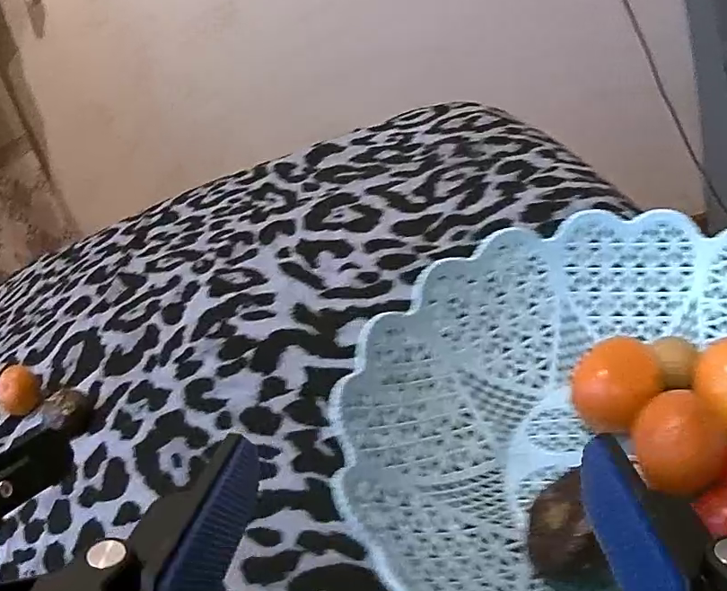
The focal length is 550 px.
Operator: what depth is the dark avocado near (561, 535) at
In metres, please. Answer in a sentence.
Robot: It's about 0.158 m away.
Operator: Does the spot at (526, 13) lie farther from the camera than the basket near (449, 396)? Return a boolean.
Robot: true
Operator: The spot at (192, 385) is less than 0.8 m from camera, true? Return a boolean.
Robot: true
Operator: how far apart the basket near (449, 396) and the dark avocado near (561, 535)
In metres, please. Tell me briefly.
Robot: About 0.088 m apart.
Operator: distance camera the spot at (670, 457)
In metres, please. Tell me briefly.
Robot: About 0.163 m.
Operator: Depth reading at the spot at (398, 518)? In metres, please. Tell me briefly.
Robot: 0.173 m or so.
